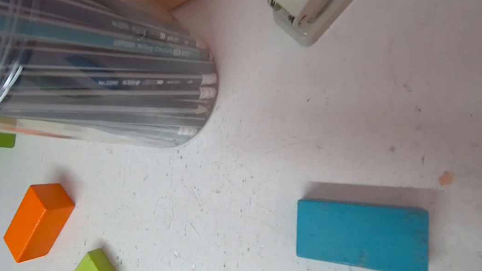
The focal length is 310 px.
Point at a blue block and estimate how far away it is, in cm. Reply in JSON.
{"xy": [366, 236], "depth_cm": 15.9}
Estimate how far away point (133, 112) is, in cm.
16.4
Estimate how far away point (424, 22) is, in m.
0.163
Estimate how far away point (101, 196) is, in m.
0.264
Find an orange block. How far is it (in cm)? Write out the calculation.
Position in the image: (46, 205)
Opposite edges: (17, 211), (58, 234)
Apparent span = √((58 − 17)² + (234 − 211)²) = 47 px
Physical span ≈ 3.9 cm
Distance from the camera = focal length × physical span / apparent span = 310 × 3.9 / 47 = 25.7 cm
